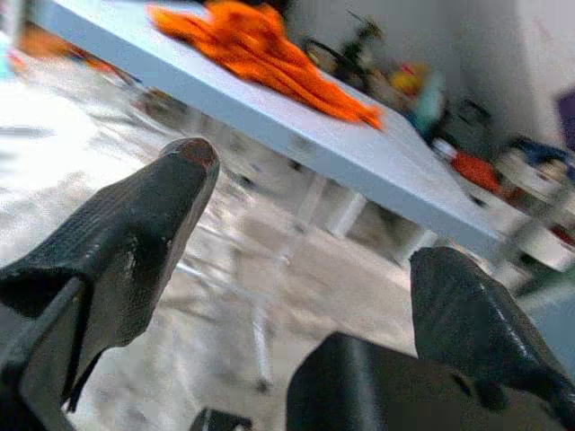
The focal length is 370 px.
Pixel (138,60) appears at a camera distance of 46.0 cm.
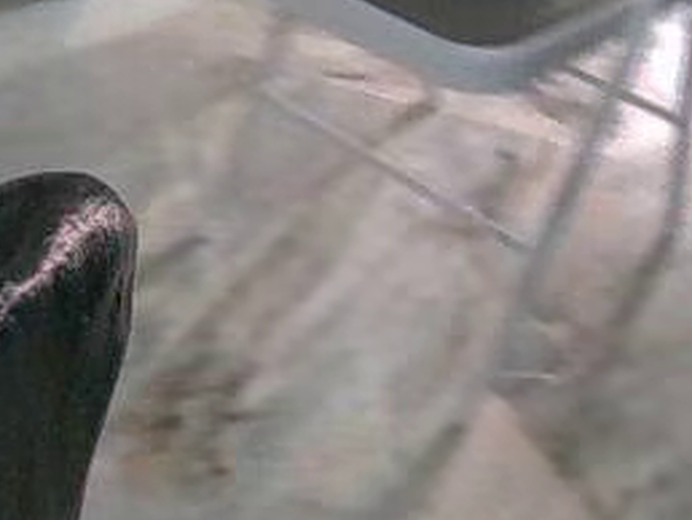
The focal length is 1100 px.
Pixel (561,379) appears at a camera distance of 113.4 cm.
